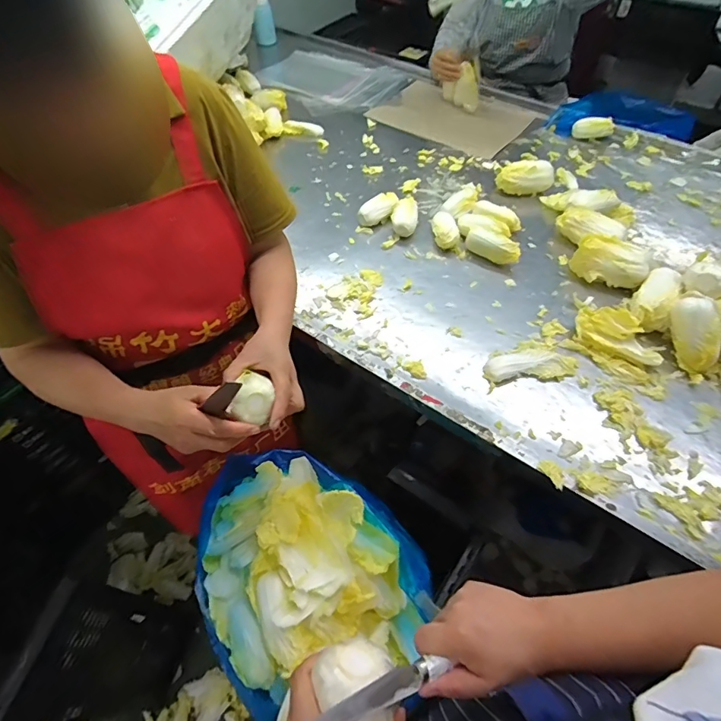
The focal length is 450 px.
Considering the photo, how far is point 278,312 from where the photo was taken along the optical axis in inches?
24.88

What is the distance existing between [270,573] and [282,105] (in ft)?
4.121

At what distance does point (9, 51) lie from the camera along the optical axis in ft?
1.317

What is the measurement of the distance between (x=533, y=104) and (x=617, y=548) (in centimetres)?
123.1

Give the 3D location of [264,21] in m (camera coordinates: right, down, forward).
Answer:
(-0.332, -1.181, 1.585)

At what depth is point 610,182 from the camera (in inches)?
43.28

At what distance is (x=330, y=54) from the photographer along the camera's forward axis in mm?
1511

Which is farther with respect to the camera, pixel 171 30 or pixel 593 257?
pixel 171 30

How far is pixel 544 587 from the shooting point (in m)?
1.092

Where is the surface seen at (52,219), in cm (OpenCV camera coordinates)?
(-35.1, -16.0, 52.3)

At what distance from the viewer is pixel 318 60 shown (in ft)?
4.879

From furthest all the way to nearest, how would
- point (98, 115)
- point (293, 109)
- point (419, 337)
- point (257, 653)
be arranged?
point (293, 109), point (419, 337), point (257, 653), point (98, 115)

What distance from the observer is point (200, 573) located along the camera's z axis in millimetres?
681

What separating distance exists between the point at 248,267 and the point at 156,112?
225mm

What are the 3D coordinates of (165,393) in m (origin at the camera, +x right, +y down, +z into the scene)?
(-0.229, 0.040, 0.533)

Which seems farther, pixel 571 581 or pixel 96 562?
pixel 96 562

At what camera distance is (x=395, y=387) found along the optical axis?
746 mm

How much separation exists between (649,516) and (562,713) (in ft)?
1.333

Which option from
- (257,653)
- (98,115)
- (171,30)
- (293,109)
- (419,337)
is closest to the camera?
(98,115)

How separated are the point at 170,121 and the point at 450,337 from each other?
55.1 cm

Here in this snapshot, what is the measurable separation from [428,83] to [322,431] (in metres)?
1.146

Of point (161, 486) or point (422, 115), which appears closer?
point (161, 486)

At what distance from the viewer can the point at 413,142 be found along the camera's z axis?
126.4 centimetres
